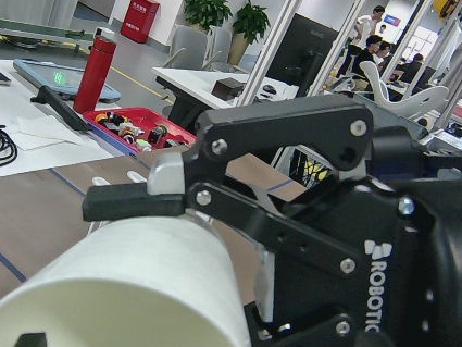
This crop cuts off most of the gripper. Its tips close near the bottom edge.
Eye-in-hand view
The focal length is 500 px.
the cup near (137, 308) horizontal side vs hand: Left
